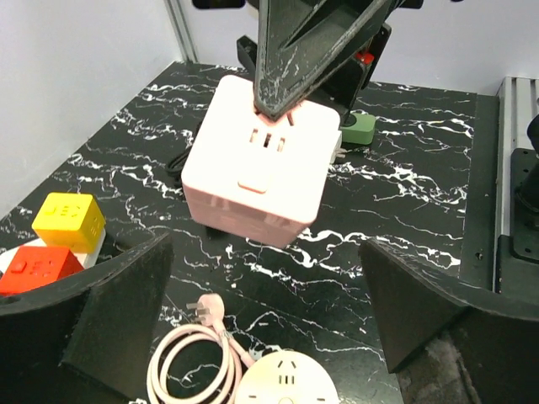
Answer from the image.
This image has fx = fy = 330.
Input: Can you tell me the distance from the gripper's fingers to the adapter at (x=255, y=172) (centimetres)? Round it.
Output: roughly 4cm
